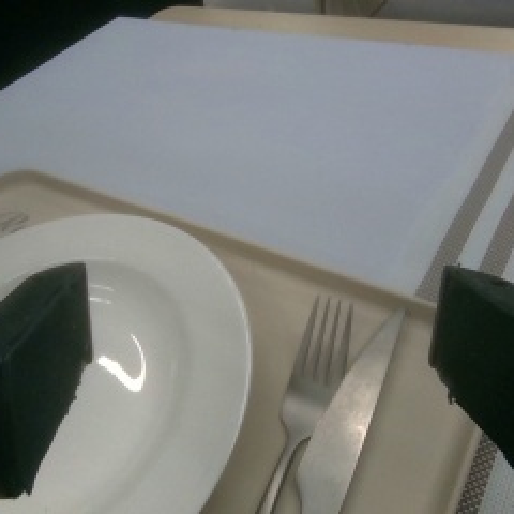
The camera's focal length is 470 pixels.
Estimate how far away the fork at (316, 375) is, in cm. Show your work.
Physical span ≈ 9.4 cm
Edges: (282, 484), (340, 303)
Span in pixels = √((340 - 282)² + (484 - 303)²) = 190 px
Distance = focal length · physical span / span in pixels = 470 · 9.4 / 190 = 23.3 cm
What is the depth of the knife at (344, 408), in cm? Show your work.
Physical span ≈ 1.8 cm
Edges: (330, 404), (370, 418)
Span in pixels = √((370 - 330)² + (418 - 404)²) = 42 px
Distance = focal length · physical span / span in pixels = 470 · 1.8 / 42 = 20.1 cm
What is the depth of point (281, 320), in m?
0.246
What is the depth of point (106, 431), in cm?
22.2
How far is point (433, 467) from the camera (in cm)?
18.5
